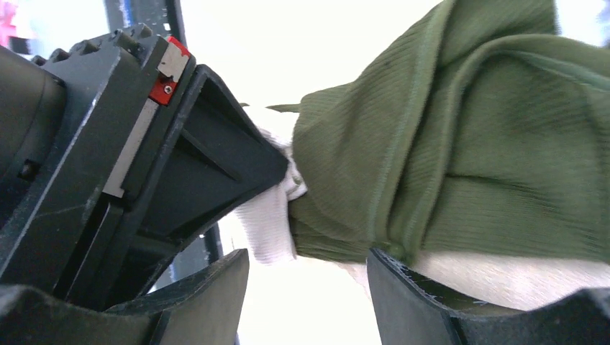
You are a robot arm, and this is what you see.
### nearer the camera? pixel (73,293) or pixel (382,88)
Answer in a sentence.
Pretty sure it's pixel (73,293).

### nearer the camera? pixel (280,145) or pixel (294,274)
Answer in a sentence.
Pretty sure it's pixel (280,145).

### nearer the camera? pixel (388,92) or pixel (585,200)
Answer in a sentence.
Pretty sure it's pixel (585,200).

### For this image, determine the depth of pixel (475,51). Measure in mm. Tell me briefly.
Close to 113mm.

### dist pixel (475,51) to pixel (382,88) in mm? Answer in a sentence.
The distance is about 36mm.

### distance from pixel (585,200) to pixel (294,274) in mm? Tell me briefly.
151mm

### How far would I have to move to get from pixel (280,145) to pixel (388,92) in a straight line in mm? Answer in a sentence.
The distance is about 62mm.

